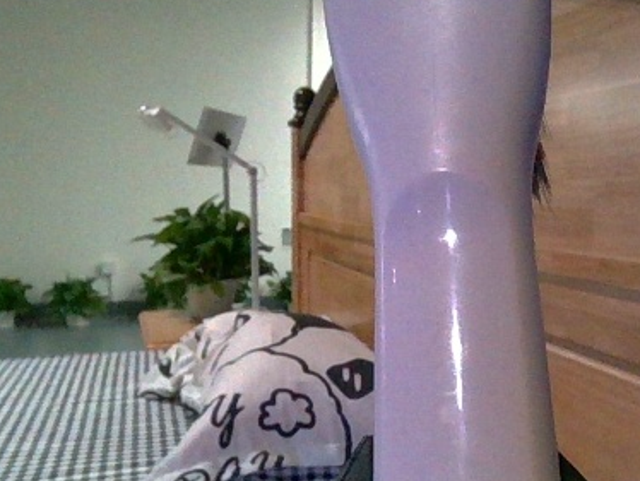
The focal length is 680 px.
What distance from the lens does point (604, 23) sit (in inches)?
22.23

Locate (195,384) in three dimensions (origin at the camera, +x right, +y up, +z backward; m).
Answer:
(-0.204, -0.239, -1.138)

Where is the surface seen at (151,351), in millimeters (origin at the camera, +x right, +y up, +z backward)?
(-389, -262, -1618)

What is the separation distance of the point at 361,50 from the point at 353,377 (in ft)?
2.641

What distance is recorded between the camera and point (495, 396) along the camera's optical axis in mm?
78

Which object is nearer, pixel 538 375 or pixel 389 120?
pixel 538 375

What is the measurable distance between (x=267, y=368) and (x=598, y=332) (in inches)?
17.78

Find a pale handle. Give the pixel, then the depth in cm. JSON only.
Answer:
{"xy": [457, 235], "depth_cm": 9.0}

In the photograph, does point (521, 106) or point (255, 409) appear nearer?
point (521, 106)

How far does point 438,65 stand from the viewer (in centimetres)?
10.2

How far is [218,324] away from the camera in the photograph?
113.2 centimetres

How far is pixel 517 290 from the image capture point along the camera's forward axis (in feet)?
0.284

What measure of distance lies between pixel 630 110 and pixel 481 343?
52.4 centimetres

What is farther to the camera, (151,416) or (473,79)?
(151,416)

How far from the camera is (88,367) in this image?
1.512 meters

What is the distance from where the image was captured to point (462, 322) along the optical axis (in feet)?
0.274

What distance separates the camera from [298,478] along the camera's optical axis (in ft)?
2.765

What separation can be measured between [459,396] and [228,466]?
2.529 feet
